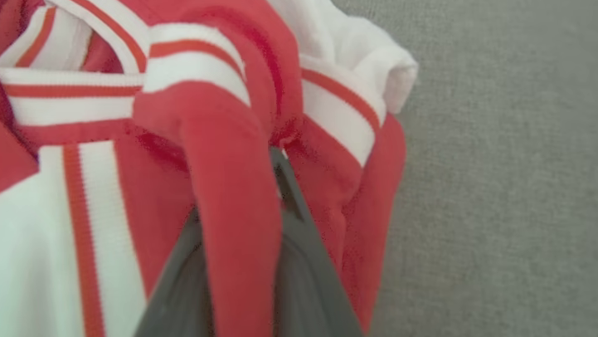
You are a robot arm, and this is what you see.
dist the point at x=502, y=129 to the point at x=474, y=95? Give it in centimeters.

Somewhere around 1.7 centimeters.

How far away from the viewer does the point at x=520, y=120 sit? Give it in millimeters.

The depth is 149 millimeters.

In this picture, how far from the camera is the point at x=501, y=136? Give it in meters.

That's 0.146 meters.

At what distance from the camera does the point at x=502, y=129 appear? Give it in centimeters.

Estimated at 14.7 centimeters.

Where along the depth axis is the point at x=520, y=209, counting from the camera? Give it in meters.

Its depth is about 0.133 meters.

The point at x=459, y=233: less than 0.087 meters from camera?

no

